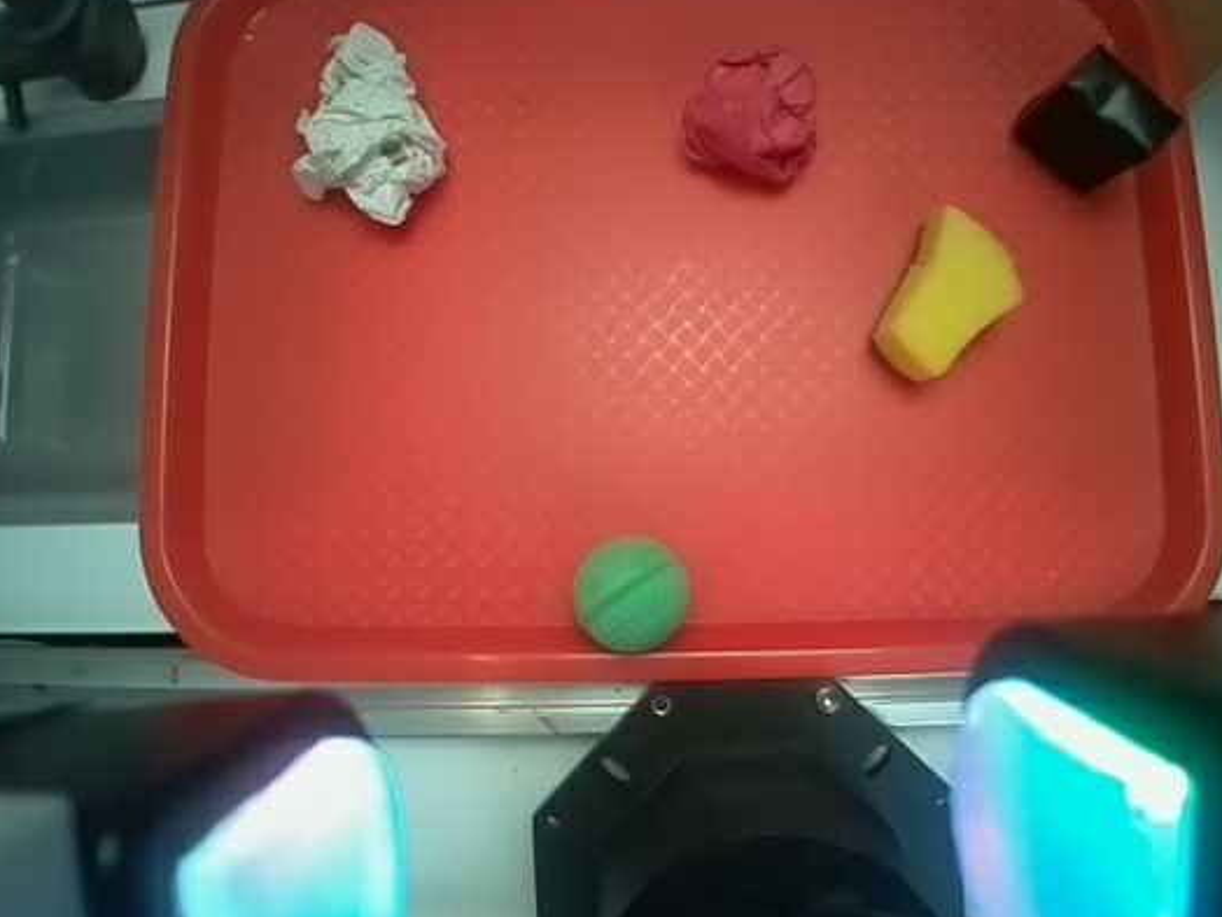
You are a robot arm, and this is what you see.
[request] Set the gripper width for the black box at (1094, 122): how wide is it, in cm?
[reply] 4.6
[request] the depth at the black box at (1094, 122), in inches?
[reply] 10.4
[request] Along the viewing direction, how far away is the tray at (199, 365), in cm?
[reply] 28.9
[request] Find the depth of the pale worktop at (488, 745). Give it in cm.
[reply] 28.2
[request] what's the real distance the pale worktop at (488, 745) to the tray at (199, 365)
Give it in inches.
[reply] 7.2
